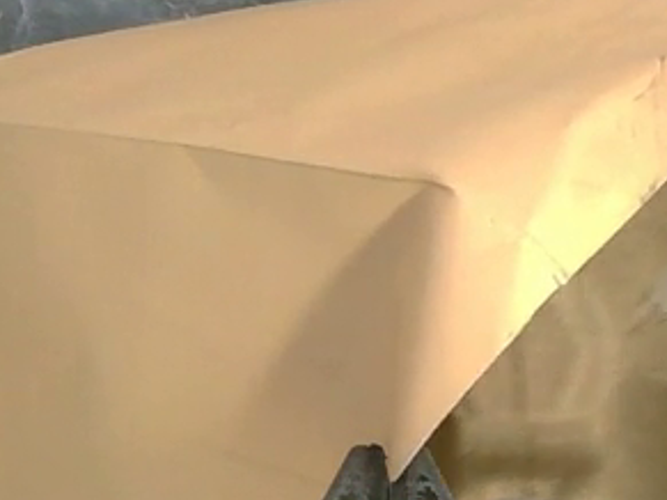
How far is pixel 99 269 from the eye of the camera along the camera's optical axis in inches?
8.23

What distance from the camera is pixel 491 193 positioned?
5.55 inches

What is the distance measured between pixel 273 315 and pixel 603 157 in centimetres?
6.1

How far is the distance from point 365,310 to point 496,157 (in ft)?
0.10

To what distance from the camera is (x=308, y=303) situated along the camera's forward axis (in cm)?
16.5

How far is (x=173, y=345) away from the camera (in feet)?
0.64

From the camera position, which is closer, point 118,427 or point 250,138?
point 250,138

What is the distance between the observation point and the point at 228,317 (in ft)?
0.59

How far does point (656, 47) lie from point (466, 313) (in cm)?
6.7

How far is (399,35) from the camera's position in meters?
0.20

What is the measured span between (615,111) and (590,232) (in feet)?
0.08

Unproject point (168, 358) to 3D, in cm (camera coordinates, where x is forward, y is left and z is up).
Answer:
(19.7, 3.2, -2.2)

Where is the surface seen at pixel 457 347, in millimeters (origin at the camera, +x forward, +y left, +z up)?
(140, -18, -14)

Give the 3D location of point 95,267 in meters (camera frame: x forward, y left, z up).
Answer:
(0.211, 0.049, -0.004)

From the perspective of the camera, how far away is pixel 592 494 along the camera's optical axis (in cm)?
20.3

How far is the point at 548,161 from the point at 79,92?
121 mm

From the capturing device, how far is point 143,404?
206mm

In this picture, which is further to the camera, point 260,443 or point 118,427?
point 118,427

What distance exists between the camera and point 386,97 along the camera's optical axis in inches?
6.93
